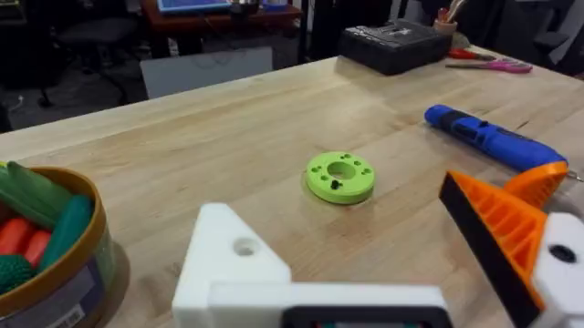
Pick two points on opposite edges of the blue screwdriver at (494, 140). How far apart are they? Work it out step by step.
True size ~ 4.4 cm
Edge pixels: (489, 155), (500, 127)
Size in the image = sqrt((500 - 489)**2 + (155 - 127)**2) = 30 px
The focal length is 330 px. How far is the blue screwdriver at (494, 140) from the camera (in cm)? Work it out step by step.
Distance = focal length * true size / size in the image = 330 * 4.4 / 30 = 48.4 cm
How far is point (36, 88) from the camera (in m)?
2.469
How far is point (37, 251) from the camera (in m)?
0.273
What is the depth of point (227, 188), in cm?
42.4
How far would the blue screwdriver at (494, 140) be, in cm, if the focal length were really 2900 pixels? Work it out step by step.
Distance = focal length * true size / size in the image = 2900 * 4.4 / 30 = 425.3 cm
